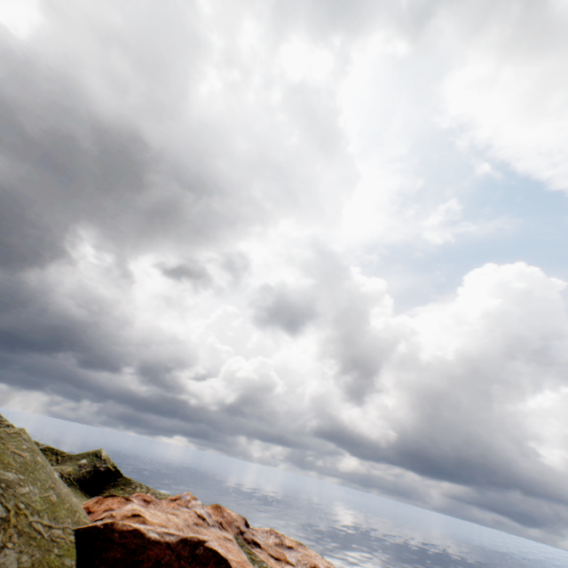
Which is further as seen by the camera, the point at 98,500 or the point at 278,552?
the point at 278,552

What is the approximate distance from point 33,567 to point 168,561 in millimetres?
8342

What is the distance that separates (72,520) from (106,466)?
825 inches

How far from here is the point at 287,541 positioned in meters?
40.7

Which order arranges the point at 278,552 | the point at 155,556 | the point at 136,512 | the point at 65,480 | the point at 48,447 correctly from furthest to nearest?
the point at 48,447, the point at 278,552, the point at 65,480, the point at 136,512, the point at 155,556

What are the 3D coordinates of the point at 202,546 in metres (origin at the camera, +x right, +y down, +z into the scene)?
(-6.19, 20.00, 21.66)

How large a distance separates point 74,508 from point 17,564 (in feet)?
21.6

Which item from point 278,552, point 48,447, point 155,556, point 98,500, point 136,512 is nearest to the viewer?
point 155,556

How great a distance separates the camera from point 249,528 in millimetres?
38125

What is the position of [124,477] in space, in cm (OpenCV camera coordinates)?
(-2168, 2639, 3866)

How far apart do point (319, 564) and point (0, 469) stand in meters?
40.5

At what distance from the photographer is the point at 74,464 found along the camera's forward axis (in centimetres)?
3712

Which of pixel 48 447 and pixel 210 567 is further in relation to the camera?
pixel 48 447

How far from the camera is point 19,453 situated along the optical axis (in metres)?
21.7

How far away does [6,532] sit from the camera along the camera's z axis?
1662 cm

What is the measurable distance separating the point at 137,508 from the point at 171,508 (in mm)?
6494

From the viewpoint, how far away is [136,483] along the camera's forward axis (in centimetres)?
3825

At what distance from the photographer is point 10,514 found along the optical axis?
1747 centimetres

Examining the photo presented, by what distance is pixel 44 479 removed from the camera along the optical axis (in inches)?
850

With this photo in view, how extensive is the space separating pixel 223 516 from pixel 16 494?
25461mm

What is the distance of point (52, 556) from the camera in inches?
705

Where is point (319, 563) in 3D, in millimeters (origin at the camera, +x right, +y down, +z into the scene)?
(5015, 38944, 39625)

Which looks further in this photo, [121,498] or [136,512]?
[121,498]
